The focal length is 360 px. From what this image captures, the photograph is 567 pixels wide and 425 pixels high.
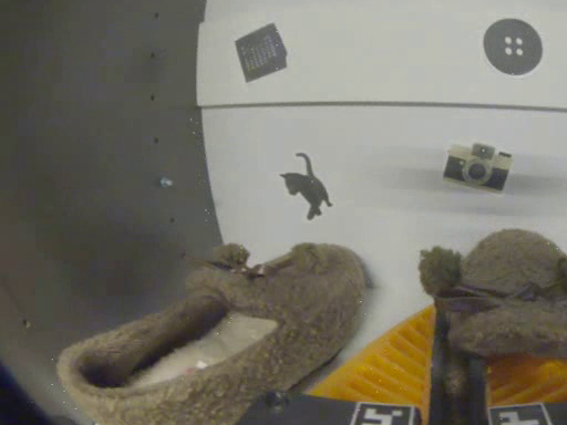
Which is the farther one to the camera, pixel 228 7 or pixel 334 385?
pixel 228 7

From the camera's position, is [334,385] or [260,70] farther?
[260,70]

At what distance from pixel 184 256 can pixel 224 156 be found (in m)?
0.101

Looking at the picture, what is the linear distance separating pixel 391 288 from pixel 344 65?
202mm

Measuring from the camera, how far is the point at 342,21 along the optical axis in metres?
0.203

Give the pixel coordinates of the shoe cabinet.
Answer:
(66,130)

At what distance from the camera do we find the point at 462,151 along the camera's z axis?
20.8 centimetres

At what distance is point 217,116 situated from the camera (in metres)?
0.283

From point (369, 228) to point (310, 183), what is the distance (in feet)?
0.194

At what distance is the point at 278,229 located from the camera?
307mm

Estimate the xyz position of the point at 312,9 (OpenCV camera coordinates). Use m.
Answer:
(0.005, -0.154, 0.207)

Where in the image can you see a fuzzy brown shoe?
(526,307)

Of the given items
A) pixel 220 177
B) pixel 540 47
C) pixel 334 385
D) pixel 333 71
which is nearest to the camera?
pixel 334 385

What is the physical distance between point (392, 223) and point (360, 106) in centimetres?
10.0

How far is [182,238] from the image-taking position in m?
0.294

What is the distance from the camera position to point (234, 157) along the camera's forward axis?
0.961 ft

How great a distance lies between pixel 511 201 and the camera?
209 mm

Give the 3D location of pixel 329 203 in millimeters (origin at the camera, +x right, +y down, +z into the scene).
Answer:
(35, -8, 272)

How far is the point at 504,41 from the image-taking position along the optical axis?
0.534ft
